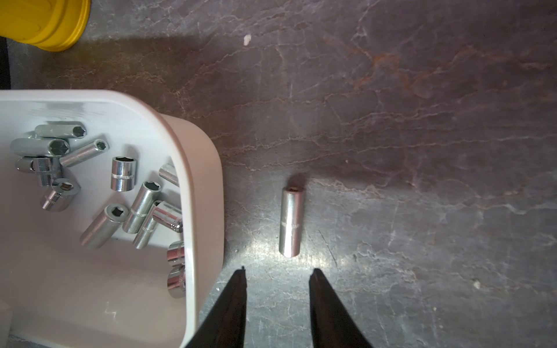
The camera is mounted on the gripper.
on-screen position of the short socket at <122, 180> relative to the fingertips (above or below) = above
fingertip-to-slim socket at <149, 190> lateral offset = left: 11.0 cm
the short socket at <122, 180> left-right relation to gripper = left
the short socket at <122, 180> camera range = 17.4 cm
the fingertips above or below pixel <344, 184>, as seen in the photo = below
